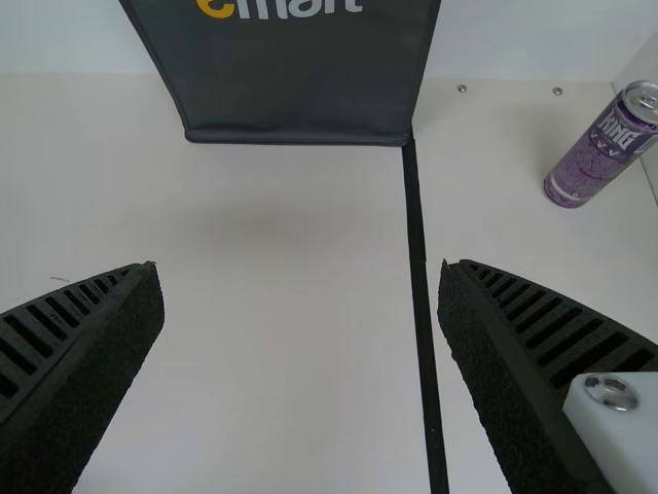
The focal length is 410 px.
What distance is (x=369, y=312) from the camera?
0.442 metres

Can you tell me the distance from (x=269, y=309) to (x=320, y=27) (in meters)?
0.293

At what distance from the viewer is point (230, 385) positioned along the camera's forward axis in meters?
0.407

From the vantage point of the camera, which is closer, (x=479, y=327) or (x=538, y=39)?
(x=479, y=327)

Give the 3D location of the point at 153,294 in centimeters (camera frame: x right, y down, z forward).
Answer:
(-4.7, 1.3, 10.8)

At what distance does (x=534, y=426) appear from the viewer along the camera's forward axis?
6.4cm

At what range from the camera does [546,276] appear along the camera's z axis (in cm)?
46.4

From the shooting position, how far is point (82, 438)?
74mm

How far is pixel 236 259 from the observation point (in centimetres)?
46.6

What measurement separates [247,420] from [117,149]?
38.4 cm

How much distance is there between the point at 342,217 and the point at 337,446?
0.822 feet

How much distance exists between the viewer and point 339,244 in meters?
0.477

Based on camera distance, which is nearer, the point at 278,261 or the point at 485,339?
the point at 485,339

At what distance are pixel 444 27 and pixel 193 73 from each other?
328mm

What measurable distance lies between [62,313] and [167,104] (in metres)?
0.553

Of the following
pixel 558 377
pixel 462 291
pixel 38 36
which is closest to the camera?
pixel 558 377

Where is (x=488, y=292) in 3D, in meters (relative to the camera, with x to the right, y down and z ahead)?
(0.038, 0.011, 0.096)

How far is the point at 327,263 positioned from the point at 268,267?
0.067 m

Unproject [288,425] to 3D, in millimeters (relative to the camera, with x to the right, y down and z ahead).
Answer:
(-40, 174, 392)

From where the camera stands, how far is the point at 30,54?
0.561 metres

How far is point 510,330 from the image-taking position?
0.083 metres

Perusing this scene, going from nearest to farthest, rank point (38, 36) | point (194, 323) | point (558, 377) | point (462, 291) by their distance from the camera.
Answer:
point (558, 377)
point (462, 291)
point (194, 323)
point (38, 36)
